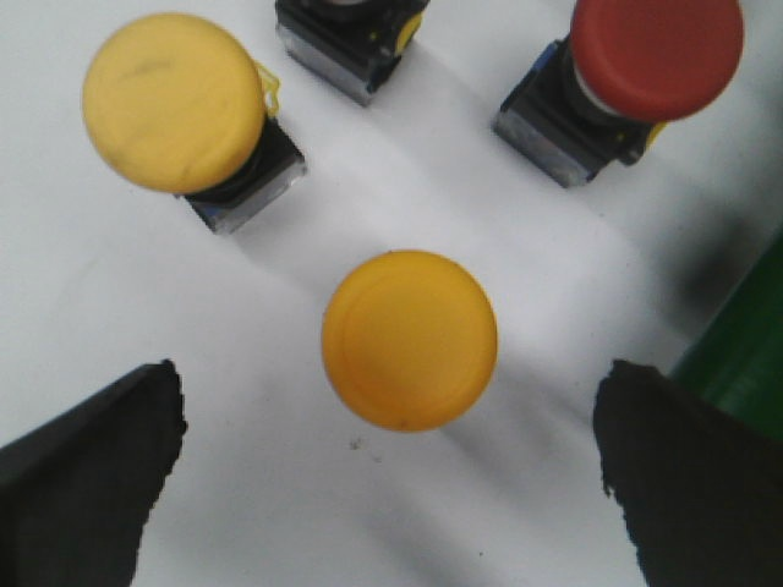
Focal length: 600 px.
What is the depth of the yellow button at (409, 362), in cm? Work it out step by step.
Physical size ≈ 3.8 cm
Edge pixels: (409, 251), (409, 431)
Size in pixels = 431 − 251 = 180 px
Depth = focal length × physical size ÷ size in pixels = 600 × 3.8 ÷ 180 = 12.7 cm
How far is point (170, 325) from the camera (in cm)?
19.6
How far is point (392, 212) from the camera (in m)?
0.20
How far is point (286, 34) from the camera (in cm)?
18.5
